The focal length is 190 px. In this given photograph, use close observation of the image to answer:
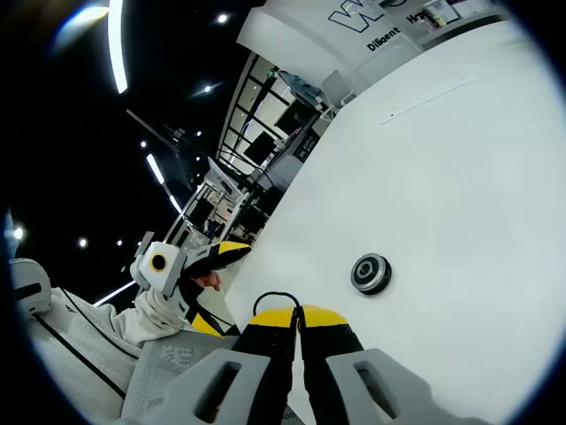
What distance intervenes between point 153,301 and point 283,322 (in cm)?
34.0

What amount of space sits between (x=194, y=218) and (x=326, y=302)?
3.759 metres

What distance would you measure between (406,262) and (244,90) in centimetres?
434.4

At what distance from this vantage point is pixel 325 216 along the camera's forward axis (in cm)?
36.0

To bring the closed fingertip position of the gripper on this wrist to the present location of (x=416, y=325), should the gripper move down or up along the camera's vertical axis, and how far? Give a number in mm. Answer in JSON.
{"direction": "down", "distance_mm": 26}

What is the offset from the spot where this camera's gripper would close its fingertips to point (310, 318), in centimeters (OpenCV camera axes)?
(0.5, -1.1, -4.1)

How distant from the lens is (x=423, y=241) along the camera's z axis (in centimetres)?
15.4

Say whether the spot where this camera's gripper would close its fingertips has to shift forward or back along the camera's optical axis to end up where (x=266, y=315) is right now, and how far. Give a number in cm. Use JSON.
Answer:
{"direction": "back", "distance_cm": 4.1}

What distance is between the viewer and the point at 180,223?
16.622 feet

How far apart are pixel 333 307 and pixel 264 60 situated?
153.42 inches

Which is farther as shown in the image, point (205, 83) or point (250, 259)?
point (205, 83)

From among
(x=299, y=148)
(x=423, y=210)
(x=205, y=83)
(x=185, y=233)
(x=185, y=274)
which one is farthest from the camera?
(x=185, y=233)

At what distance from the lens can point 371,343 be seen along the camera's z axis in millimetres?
131

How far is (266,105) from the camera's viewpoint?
3.539 m

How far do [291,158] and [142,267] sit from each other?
2.151 m

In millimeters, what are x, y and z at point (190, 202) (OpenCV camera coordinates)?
(-3094, -455, 5079)

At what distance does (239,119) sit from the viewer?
4.069 meters

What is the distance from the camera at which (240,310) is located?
406 millimetres

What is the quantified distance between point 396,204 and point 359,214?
0.220 feet

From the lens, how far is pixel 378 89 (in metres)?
0.621

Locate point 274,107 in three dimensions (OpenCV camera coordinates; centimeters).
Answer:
(-38.5, -234.6, 351.1)

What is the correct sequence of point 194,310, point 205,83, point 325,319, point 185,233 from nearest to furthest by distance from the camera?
point 325,319 → point 194,310 → point 205,83 → point 185,233

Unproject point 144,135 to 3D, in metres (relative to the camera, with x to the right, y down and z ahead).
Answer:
(-2.417, -1.328, 2.126)

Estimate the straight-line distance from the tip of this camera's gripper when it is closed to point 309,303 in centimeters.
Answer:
13.0

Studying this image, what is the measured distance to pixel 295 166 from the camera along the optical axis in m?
2.271

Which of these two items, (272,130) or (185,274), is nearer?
(185,274)

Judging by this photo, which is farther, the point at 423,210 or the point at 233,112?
the point at 233,112
